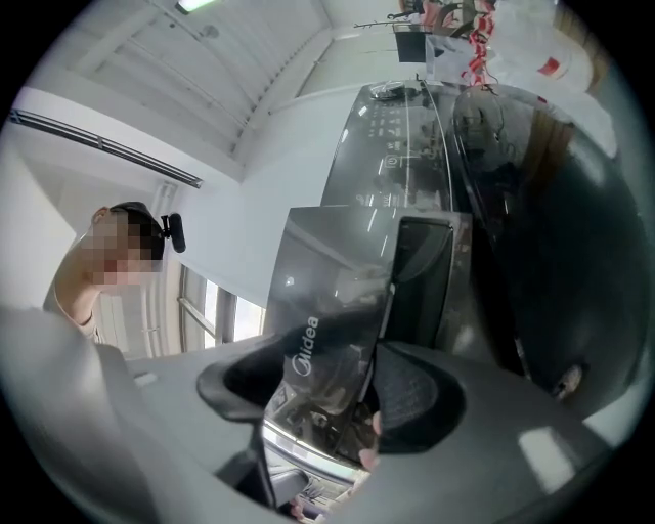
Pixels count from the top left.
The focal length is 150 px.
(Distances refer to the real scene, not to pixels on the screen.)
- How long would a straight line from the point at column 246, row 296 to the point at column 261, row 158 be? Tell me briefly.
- Straight line: 4.8 feet.
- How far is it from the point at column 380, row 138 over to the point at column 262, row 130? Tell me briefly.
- Approximately 7.4 feet.
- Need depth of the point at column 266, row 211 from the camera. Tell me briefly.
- Approximately 4.3 feet.
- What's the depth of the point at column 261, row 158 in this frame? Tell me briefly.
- About 4.7 feet.
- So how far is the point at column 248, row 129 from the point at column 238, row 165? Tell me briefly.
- Roughly 2.1 feet in a straight line.
